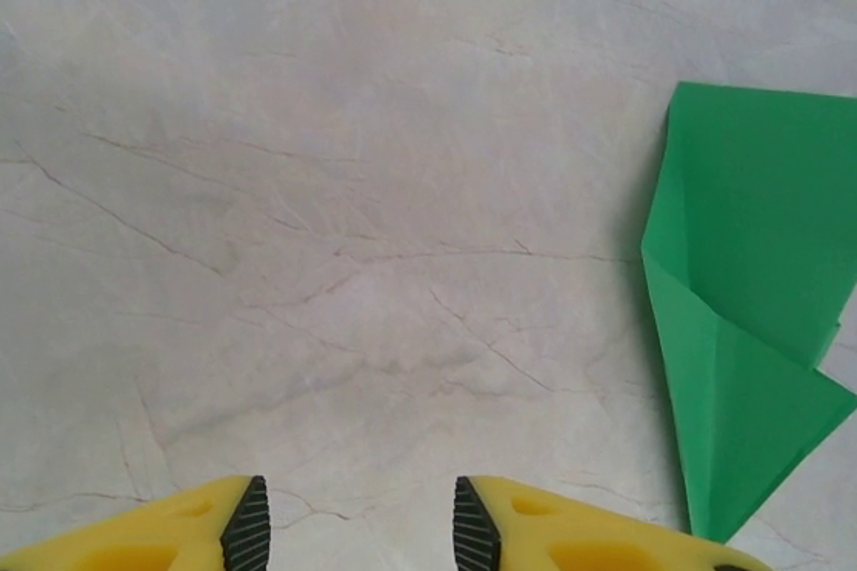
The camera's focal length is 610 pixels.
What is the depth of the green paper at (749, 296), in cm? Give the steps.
Real size ~ 16.6 cm
Edge pixels: (749, 90), (749, 514)
Size in the image = 514 - 90 = 424 px
Depth = focal length * real size / size in the image = 610 * 16.6 / 424 = 23.9 cm
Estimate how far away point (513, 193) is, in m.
0.23
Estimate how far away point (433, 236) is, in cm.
21.1
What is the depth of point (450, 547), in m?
0.20
